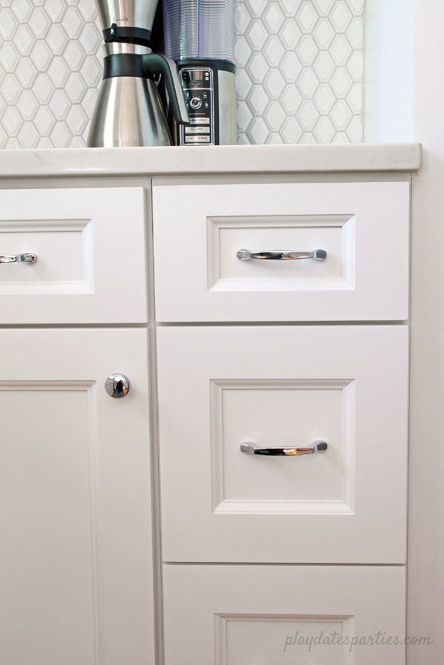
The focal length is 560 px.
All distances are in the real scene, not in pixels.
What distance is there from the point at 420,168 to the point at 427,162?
2cm

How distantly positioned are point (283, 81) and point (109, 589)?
0.95 meters

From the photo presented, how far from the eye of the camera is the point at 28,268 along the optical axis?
75cm

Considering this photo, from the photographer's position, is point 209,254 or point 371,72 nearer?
point 209,254

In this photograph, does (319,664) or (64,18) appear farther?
(64,18)

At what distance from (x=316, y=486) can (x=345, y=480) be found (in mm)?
40

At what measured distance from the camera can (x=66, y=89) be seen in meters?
1.13

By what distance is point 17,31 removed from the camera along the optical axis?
1125 mm

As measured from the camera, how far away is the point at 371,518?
736mm

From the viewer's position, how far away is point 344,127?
3.65 feet

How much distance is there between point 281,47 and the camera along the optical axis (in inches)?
43.5

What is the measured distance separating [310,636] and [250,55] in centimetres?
101

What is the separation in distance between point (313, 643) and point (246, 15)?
1090 mm

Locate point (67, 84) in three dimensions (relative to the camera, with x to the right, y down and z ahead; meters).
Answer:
(-0.31, -0.49, 1.13)

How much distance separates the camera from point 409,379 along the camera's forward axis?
74 centimetres

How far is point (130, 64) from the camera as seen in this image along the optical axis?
0.91 m

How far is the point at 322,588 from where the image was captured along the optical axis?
74 centimetres

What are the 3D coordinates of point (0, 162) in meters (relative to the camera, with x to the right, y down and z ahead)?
(-0.28, -0.22, 0.73)

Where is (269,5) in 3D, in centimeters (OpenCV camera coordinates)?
(9, -64, 110)

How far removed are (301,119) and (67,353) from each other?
2.25 feet

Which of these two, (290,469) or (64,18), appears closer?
(290,469)
